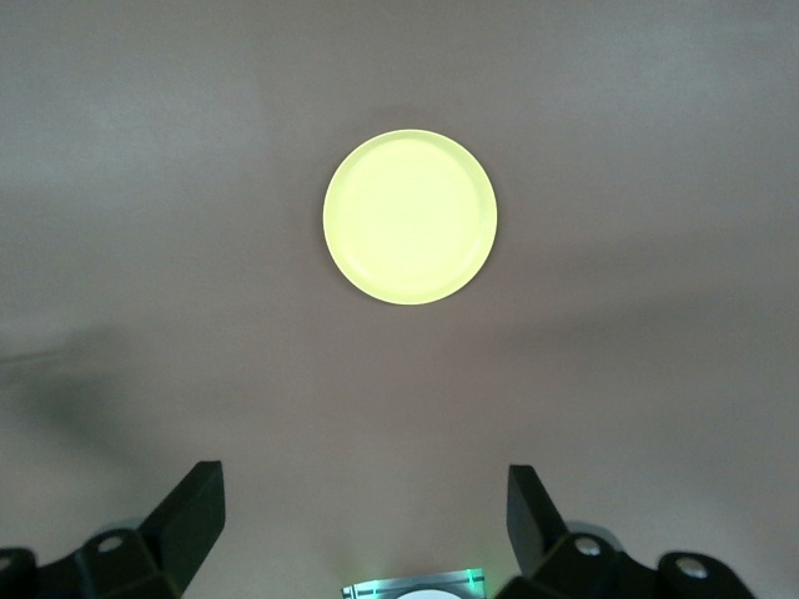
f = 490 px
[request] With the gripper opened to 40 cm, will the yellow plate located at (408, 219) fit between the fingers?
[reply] Yes.
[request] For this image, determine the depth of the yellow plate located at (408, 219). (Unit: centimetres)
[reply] 52.4
